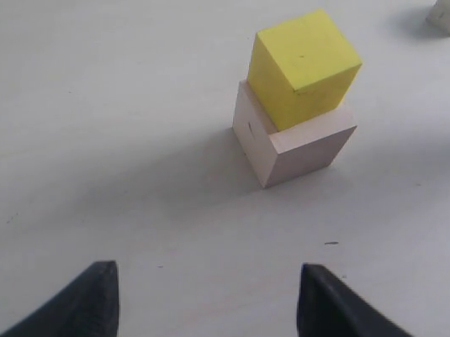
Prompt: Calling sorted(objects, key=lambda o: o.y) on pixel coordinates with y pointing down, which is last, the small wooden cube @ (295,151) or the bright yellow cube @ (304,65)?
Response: the small wooden cube

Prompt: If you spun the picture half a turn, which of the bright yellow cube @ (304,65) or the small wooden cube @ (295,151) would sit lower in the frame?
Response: the bright yellow cube

